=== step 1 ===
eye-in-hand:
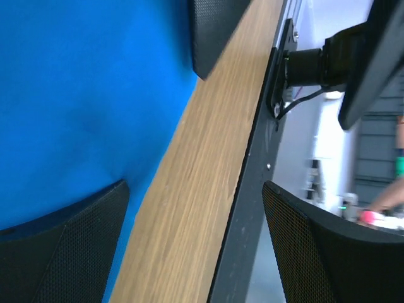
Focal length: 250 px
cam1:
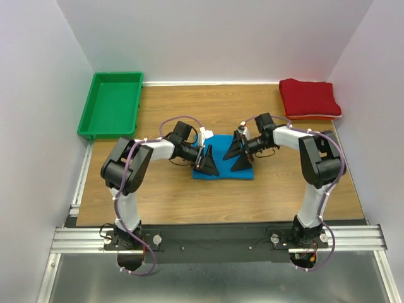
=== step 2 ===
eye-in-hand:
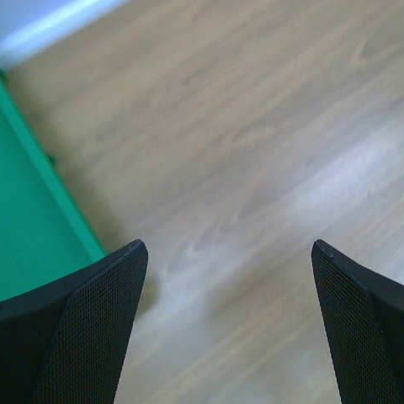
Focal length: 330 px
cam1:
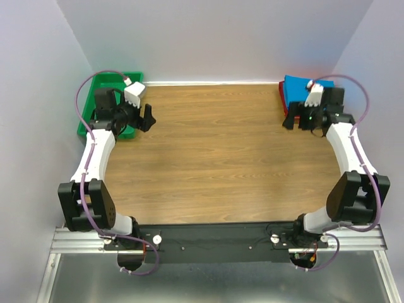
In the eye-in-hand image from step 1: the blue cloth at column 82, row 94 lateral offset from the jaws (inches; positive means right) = -2.0
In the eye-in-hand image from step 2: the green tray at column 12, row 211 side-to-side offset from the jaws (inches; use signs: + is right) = -9.4
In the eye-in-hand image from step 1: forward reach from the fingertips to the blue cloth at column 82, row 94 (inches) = 0.6
